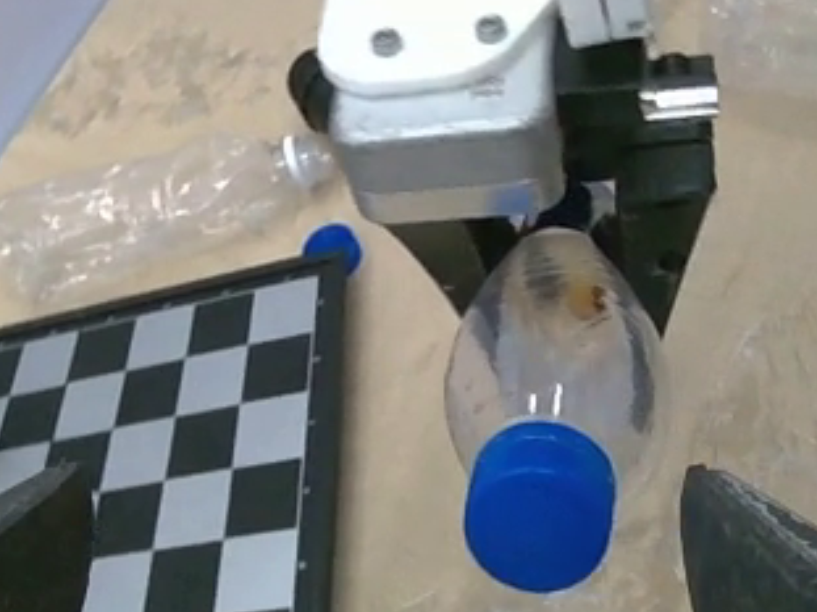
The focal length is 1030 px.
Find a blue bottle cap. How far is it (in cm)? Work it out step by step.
Pixel: (542, 484)
Edge pixels: (539, 421), (539, 592)
Apparent span = 592 − 421 = 171 px
True span ≈ 3.5 cm
Distance from the camera = focal length × true span ÷ apparent span = 1030 × 3.5 ÷ 171 = 21.1 cm
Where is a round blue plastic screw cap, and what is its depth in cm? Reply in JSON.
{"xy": [332, 240], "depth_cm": 54.9}
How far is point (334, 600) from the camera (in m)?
0.439
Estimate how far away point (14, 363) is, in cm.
56.3
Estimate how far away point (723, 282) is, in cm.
47.2
